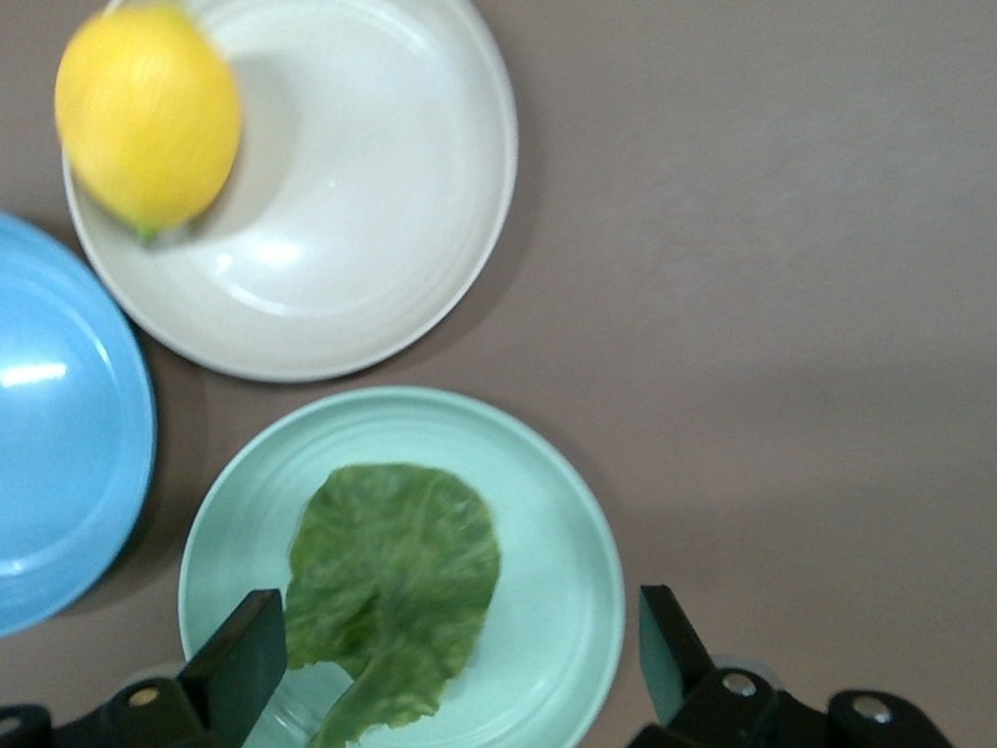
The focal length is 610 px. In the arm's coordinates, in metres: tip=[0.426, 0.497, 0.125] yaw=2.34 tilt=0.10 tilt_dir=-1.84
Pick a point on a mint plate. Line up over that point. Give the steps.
Mint plate: at (569, 529)
Where the gripper would land: (489, 498)
Error right in the image ≈ 0.036 m
Error up in the image ≈ -0.013 m
Image right, in the arm's axes = (cos(yaw), sin(yaw)) = (cos(2.34), sin(2.34)) = (-0.696, 0.718)
Image up, in the arm's axes = (-sin(yaw), cos(yaw)) = (-0.718, -0.696)
Move = error right × image right + error up × image up = 0.036 × (-0.696, 0.718) + (-0.013) × (-0.718, -0.696) = (-0.016, 0.035) m
Goal = tip + move = (0.426, 0.497) + (-0.016, 0.035) = (0.410, 0.532) m
Distance to move = √((-0.016)² + 0.035²) = 0.038 m
Lined up to begin with (within 0.02 m)? 0.038 ≥ 0.02, so no
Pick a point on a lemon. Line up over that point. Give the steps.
Lemon: at (148, 116)
Where the gripper would land: (489, 498)
Error right in the image ≈ -0.123 m
Error up in the image ≈ 0.158 m
Image right, in the arm's axes = (cos(yaw), sin(yaw)) = (cos(2.34), sin(2.34)) = (-0.696, 0.718)
Image up, in the arm's axes = (-sin(yaw), cos(yaw)) = (-0.718, -0.696)
Move = error right × image right + error up × image up = -0.123 × (-0.696, 0.718) + 0.158 × (-0.718, -0.696) = (-0.028, -0.198) m
Goal = tip + move = (0.426, 0.497) + (-0.028, -0.198) = (0.398, 0.299) m
Distance to move = √((-0.028)² + (-0.198)²) = 0.200 m
Lined up to begin with (within 0.02 m)? 0.200 ≥ 0.02, so no
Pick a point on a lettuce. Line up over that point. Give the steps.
Lettuce: at (398, 575)
Where the gripper would land: (489, 498)
Error right in the image ≈ -0.041 m
Error up in the image ≈ -0.032 m
Image right, in the arm's axes = (cos(yaw), sin(yaw)) = (cos(2.34), sin(2.34)) = (-0.696, 0.718)
Image up, in the arm's axes = (-sin(yaw), cos(yaw)) = (-0.718, -0.696)
Move = error right × image right + error up × image up = -0.041 × (-0.696, 0.718) + (-0.032) × (-0.718, -0.696) = (0.052, -0.007) m
Goal = tip + move = (0.426, 0.497) + (0.052, -0.007) = (0.478, 0.490) m
Distance to move = √(0.052² + (-0.007)²) = 0.052 m
Lined up to begin with (within 0.02 m)? 0.052 ≥ 0.02, so no
